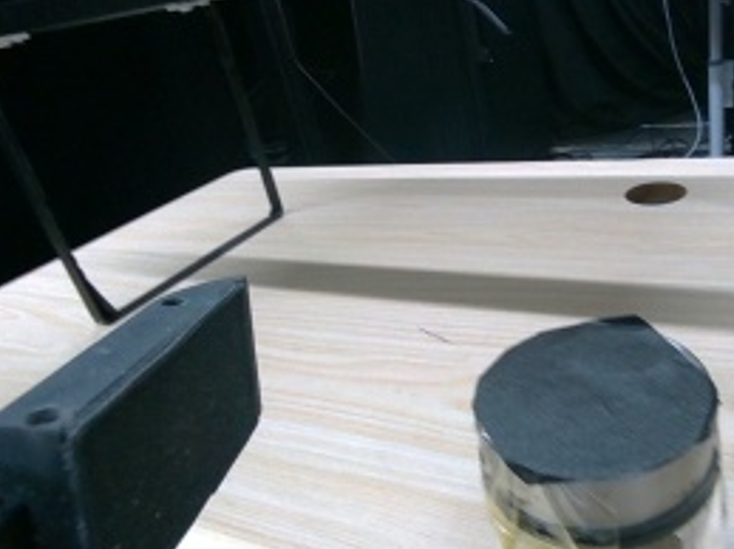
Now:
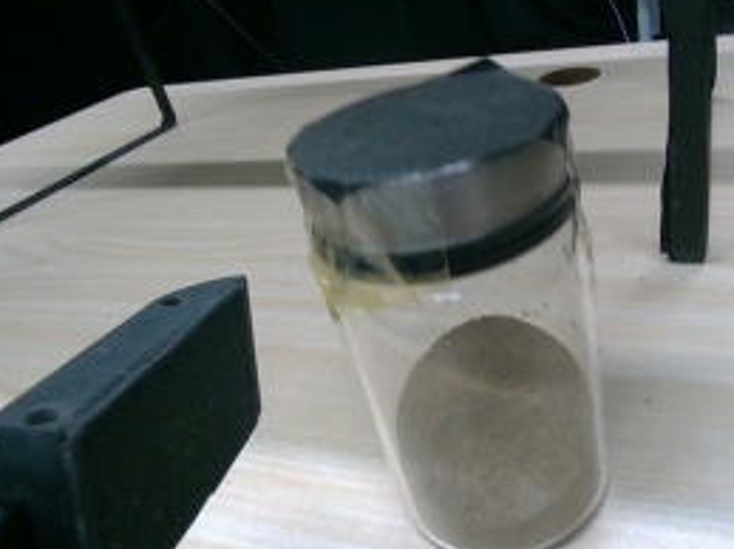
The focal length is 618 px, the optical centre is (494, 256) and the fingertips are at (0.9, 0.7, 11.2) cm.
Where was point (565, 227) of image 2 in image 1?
[710, 501]
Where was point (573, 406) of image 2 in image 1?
out of view
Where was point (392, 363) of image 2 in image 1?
out of view
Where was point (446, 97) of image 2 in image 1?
[606, 359]
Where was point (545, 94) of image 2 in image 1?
[695, 372]
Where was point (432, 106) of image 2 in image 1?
[596, 371]
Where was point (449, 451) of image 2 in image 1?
out of view
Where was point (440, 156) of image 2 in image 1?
[620, 456]
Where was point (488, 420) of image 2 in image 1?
out of view
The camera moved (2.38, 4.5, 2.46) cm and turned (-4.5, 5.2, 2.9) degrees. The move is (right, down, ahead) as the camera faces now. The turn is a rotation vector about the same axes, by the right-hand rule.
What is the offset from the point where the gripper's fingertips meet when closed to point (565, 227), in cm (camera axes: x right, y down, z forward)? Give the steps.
Match in image 1: (710, 501)
Lens distortion: small
Without the rotation = (710, 501) rotated by (4.5, -5.2, -2.9) degrees = (654, 432)
Parallax in y = 432 - 227 = 205 px
Pixels from centre = 432 - 256 = 176 px
Depth = (focal length * move down - pixels from centre * move ahead) / parallax = (618 * 4.5 - 176 * 2.46) / 205 = (2781 - 432.96) / 205 = 2348.04 / 205 = 11.5 cm
Right of the camera = (x - centre x) * depth / focal length = (565 - 494) * 11.5 / 618 = 1.3 cm
Down from the camera = (y - centre y) * depth / focal length = (227 - 256) * 11.5 / 618 = -0.5 cm
Offset = (right, down, depth) - fingertips = (1.3, -0.5, 11.5) - (0.9, 0.7, 11.2) = (0.4, -1.2, 0.3) cm
If I closed now, would that point be between the fingertips? maybe
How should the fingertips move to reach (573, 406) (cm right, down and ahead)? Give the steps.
Match in image 1: out of view, so can't triangulate
Depth by eye ~ 13.6 cm
Right of the camera = (x - centre x) * depth / focal length = (573 - 494) * 13.6 / 618 = 1.7 cm
Down from the camera = (y - centre y) * depth / focal length = (406 - 256) * 13.6 / 618 = 3.3 cm
Offset = (right, down, depth) - fingertips = (1.7, 3.3, 13.6) - (0.9, 0.7, 11.2) = (0.8, 2.6, 2.4) cm
If I closed now, would that point be between the fingertips? no
